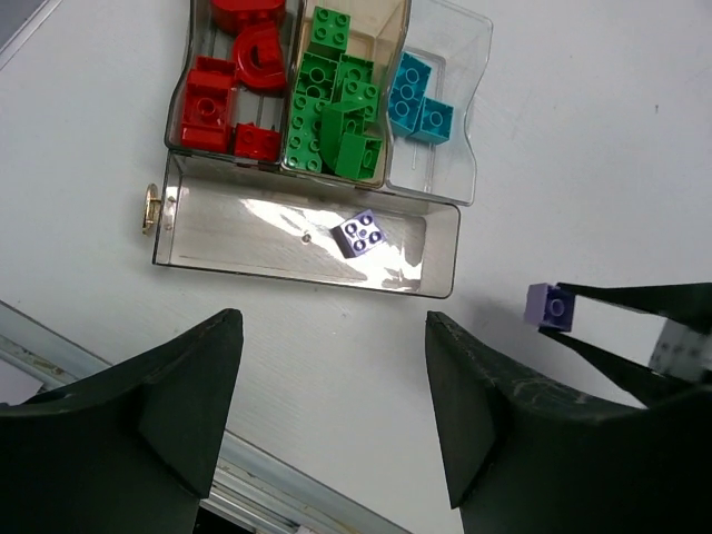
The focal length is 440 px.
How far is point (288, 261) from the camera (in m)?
0.378
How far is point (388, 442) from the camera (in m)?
0.401
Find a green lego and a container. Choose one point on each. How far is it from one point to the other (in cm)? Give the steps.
Green lego: at (329, 25), depth: about 36.6 cm
Container: at (228, 219), depth: about 36.5 cm
Difference in the image plane: about 18.5 cm
Depth difference = 36.6 - 36.5 = 0.1 cm
Distance = sqrt(difference in the image plane^2 + depth difference^2) = sqrt(18.5^2 + 0.1^2) = 18.5 cm
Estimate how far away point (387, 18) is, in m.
0.370
